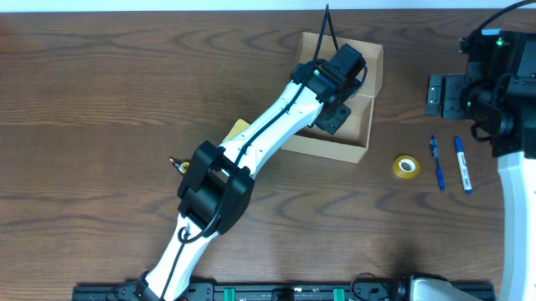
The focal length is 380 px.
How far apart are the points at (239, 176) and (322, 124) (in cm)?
32.4
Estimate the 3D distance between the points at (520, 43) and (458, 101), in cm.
14.3
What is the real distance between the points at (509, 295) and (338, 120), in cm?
44.1
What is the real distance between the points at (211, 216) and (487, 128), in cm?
37.2
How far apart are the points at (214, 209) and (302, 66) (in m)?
0.273
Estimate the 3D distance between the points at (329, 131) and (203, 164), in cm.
34.1
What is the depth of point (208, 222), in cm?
55.1
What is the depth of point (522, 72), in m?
0.442
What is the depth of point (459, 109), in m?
0.585
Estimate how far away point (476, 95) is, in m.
0.532
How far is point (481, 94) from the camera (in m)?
0.520
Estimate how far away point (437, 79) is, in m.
0.594
